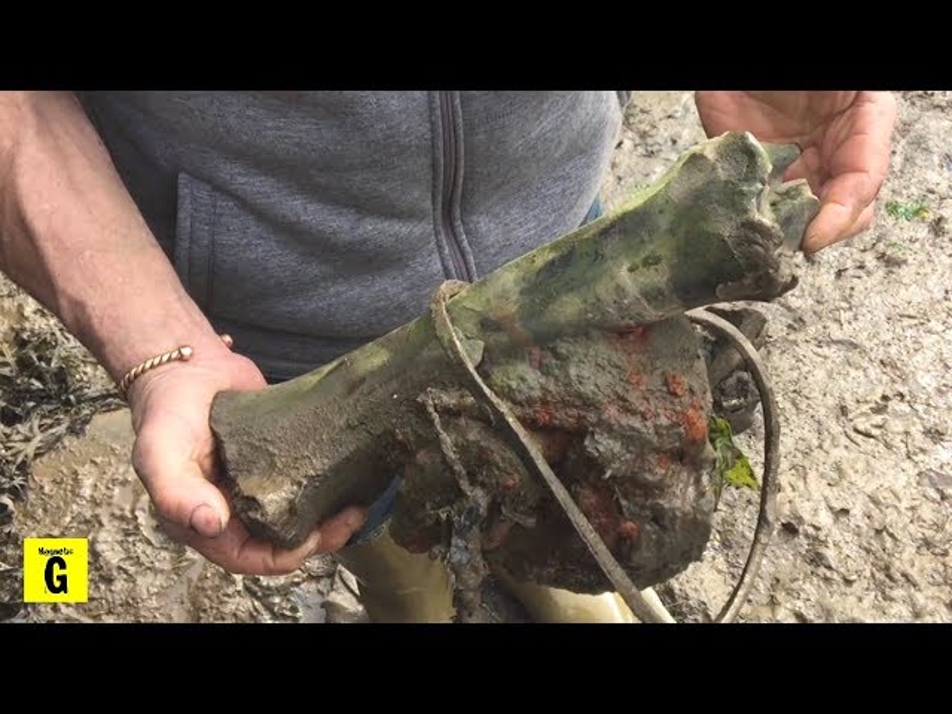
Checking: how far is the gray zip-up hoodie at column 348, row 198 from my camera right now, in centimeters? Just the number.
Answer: 90.4
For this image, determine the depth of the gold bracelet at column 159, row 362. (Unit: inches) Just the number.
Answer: 35.3
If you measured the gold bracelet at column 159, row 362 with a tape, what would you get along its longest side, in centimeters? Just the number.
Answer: 7.6
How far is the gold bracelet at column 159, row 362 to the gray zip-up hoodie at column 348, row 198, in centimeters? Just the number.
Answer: 15.8
